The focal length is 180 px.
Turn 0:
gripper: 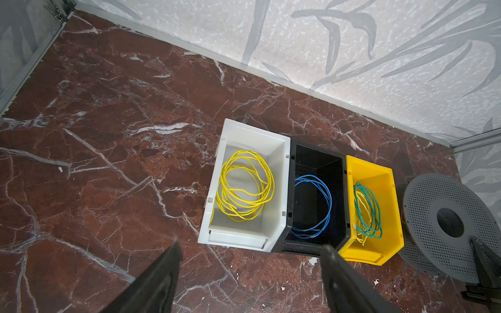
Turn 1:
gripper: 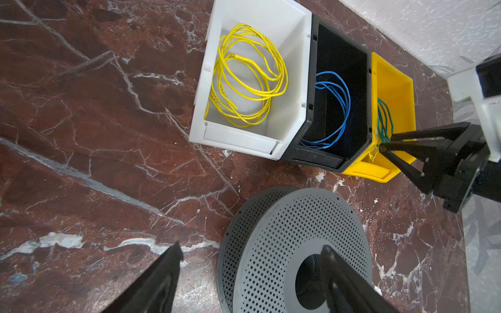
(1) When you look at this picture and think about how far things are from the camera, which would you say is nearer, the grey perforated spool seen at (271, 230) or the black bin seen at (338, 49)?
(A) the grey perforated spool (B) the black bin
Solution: (A)
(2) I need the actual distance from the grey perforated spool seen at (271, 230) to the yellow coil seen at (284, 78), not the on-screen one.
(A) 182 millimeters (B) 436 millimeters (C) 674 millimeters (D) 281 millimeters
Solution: (A)
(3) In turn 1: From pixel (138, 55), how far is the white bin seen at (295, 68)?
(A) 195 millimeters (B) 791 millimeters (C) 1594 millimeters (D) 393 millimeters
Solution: (A)
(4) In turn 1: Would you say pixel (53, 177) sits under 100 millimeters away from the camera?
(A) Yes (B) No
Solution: (B)
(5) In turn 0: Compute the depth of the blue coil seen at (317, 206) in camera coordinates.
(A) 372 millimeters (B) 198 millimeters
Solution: (A)
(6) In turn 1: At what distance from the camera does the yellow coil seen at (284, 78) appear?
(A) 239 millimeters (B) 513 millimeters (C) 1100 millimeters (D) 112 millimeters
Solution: (A)
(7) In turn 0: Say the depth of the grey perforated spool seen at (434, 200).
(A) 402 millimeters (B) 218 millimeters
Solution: (A)
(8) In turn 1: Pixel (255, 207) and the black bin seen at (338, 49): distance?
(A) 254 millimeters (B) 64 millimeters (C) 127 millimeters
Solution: (A)
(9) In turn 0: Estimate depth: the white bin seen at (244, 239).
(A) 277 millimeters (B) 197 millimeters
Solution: (A)
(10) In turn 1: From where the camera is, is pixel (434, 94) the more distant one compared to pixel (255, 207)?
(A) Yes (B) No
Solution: (A)
